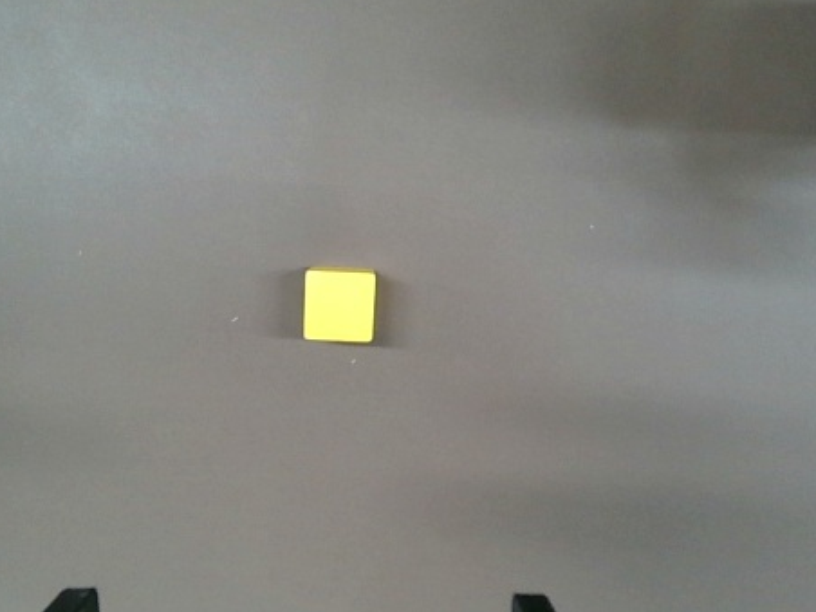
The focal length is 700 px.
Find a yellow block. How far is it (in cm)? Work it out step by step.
Pixel: (340, 291)
Opposite edges: (338, 340), (341, 267)
Span in the image = √((341 - 338)² + (340 - 267)²) = 73 px
Real span ≈ 5.2 cm
Depth = focal length · real span / span in the image = 700 · 5.2 / 73 = 49.9 cm
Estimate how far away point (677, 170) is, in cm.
52.7
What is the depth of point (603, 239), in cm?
53.8
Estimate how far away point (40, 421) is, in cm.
57.8
